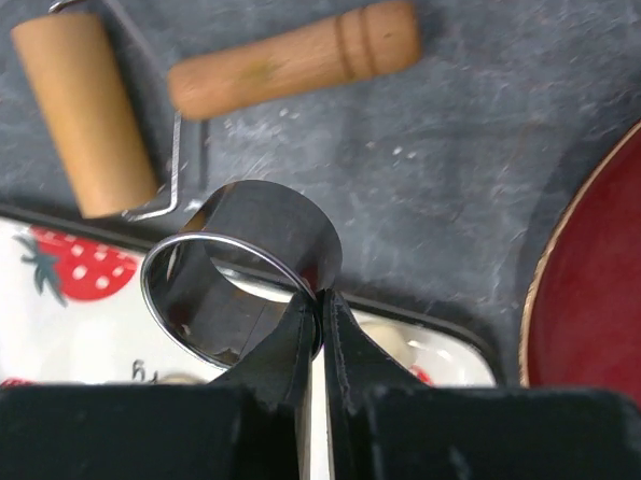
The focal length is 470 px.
What distance is the point at x=350, y=251 from the camera at? Use a full sentence. From the lens, the point at x=350, y=251 is about 0.255 m away.
Depth reading at the point at x=96, y=308? Use a full sentence. From the lens, the point at x=96, y=308 is about 0.304 m away.
Under 0.1 m from the camera, the point at x=319, y=111? nope
Tell me the distance from the viewpoint to the point at x=288, y=178. Use a full sentence. In this image, the depth of the point at x=288, y=178 is roughly 0.248 m.
Can you tell how far the point at x=419, y=306 is from the camera? Use a full sentence. The camera's distance to the point at x=419, y=306 comes out to 0.256 m.
How far are the point at x=288, y=178 and the point at x=419, y=306 from each other? Use a full sentence. Measured point to point, the point at x=288, y=178 and the point at x=419, y=306 are 0.100 m apart.
Is the point at x=133, y=217 nearer the camera than the point at x=356, y=157, or is it the reverse? Use a full sentence. Of the two, the point at x=133, y=217 and the point at x=356, y=157, the one nearest the camera is the point at x=356, y=157.
